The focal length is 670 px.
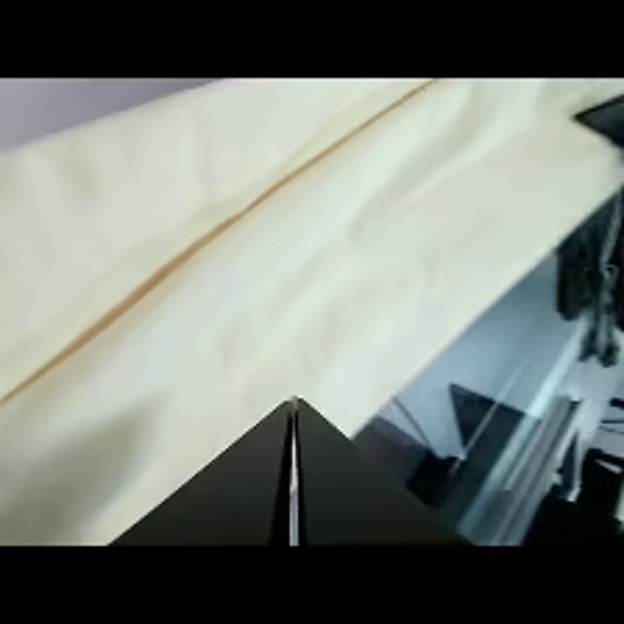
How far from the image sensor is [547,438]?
71.0 cm

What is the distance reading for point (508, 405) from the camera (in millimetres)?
591

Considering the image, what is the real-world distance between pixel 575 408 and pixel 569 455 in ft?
0.179

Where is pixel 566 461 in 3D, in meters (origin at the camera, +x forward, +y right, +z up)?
(0.722, 0.298, -0.149)

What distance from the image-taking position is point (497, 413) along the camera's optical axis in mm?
576

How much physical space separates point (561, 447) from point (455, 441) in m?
0.247

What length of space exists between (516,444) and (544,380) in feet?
0.271

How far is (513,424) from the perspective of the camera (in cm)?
60.9

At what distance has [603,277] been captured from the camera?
29.13 inches

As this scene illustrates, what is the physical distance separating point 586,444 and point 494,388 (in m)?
0.344

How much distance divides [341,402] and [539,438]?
1.434 feet

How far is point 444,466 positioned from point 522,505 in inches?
6.94

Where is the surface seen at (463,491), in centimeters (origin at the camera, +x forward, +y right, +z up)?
(54.5, 14.1, -13.8)

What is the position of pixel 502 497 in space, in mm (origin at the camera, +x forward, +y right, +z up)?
(628, 199, -164)

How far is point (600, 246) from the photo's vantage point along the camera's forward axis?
28.09 inches

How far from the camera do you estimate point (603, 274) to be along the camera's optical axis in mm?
737

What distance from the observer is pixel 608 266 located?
2.402ft

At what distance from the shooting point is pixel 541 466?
26.78 inches
